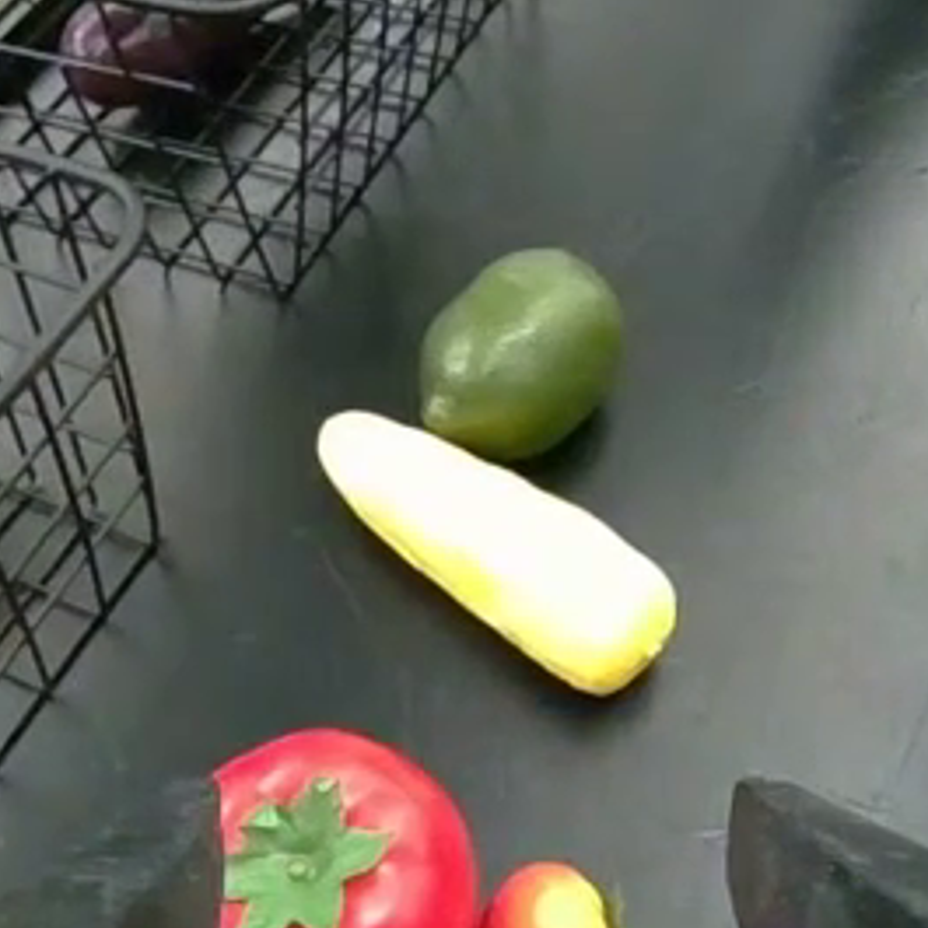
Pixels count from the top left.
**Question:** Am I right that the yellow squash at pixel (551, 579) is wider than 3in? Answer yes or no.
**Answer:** No

